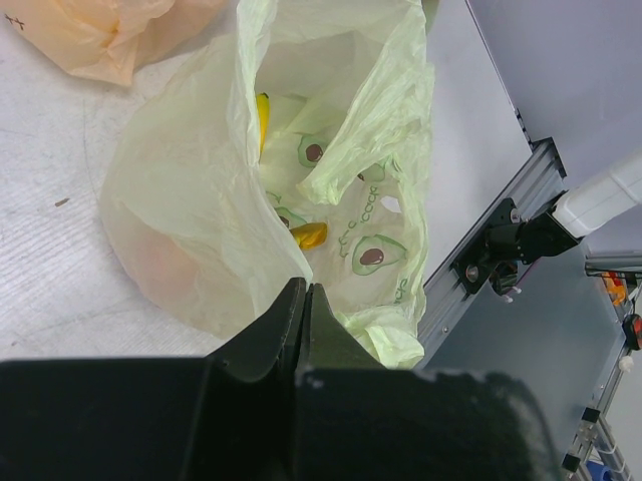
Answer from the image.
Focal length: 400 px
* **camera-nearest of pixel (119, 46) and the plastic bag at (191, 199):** The plastic bag at (191, 199)
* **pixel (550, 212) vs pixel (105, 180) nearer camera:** Pixel (105, 180)
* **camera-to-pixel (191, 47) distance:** 16.4 in
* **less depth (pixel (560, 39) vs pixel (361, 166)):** Pixel (361, 166)
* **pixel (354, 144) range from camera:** 9.8 in
